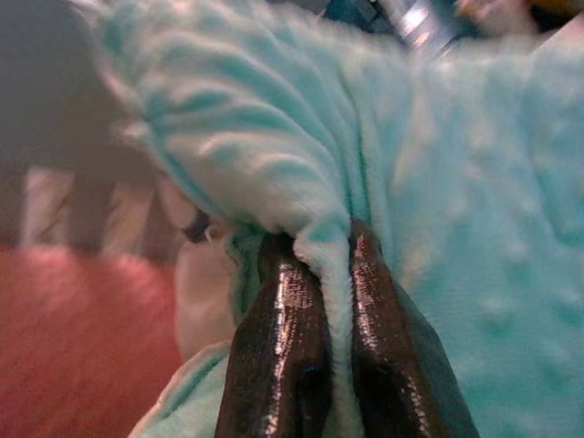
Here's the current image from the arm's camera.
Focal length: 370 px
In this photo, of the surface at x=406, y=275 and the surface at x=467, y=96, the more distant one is the surface at x=467, y=96.
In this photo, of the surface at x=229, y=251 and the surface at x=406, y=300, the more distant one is the surface at x=229, y=251.
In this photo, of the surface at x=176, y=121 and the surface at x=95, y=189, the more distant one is the surface at x=95, y=189.
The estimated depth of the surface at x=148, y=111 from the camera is 0.11 meters.
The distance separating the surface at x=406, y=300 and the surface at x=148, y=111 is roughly 0.09 meters.
